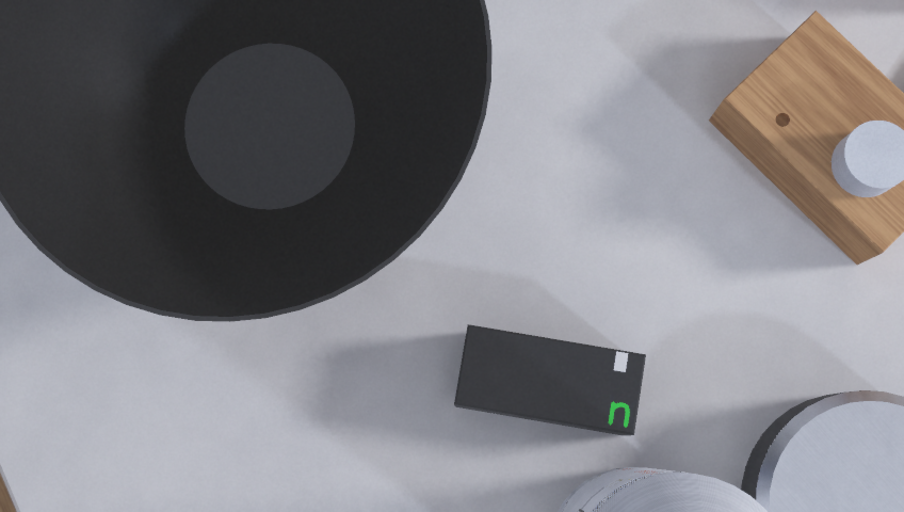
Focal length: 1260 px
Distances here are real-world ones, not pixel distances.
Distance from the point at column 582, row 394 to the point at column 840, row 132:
14.1 cm
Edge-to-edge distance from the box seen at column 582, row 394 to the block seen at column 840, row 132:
9.1 cm
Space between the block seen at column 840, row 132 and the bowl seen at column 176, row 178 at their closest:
10.4 cm
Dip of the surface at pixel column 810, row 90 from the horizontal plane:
0 deg
